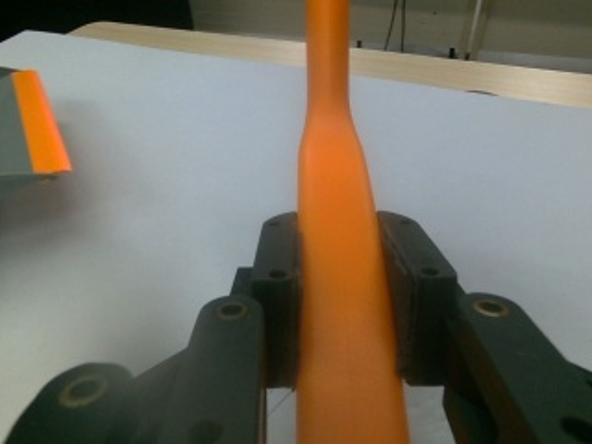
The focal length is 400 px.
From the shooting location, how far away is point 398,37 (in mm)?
1309

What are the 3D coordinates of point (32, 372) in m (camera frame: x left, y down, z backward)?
(0.117, 0.067, -0.178)

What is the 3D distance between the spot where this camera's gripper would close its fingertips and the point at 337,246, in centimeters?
1.8

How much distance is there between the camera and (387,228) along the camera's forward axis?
0.098m

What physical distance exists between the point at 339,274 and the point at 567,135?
0.253 metres

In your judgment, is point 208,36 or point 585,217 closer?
point 585,217

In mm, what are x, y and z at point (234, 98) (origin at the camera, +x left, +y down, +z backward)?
(52, -104, -338)

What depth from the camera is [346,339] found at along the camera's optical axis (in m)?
0.081

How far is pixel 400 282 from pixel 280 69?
1.079 ft

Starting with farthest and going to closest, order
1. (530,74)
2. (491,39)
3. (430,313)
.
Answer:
1. (491,39)
2. (530,74)
3. (430,313)

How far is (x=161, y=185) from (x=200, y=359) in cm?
22.1

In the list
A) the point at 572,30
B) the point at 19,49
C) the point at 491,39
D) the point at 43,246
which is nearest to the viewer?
the point at 43,246

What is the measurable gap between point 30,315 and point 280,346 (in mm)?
178

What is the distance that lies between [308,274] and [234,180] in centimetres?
17.9

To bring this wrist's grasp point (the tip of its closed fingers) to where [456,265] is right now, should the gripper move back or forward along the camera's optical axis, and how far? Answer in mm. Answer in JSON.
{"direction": "forward", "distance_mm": 86}

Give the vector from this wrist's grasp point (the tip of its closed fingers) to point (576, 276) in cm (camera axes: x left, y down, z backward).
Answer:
(-12.3, 1.8, -7.5)

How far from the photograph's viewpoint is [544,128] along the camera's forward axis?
0.272 meters

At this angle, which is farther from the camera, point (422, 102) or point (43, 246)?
point (422, 102)

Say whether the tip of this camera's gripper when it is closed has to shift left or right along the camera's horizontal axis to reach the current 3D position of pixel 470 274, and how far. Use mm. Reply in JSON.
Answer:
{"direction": "right", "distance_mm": 75}

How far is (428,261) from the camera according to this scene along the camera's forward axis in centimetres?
8.1

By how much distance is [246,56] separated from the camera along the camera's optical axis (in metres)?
0.443

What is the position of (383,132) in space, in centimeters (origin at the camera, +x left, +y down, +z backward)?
(-6.2, -6.4, -28.4)

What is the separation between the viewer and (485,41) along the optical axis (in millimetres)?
1251

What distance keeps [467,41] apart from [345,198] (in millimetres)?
1401

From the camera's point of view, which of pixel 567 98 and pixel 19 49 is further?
pixel 19 49

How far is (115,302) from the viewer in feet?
0.661

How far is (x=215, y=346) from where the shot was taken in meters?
0.062
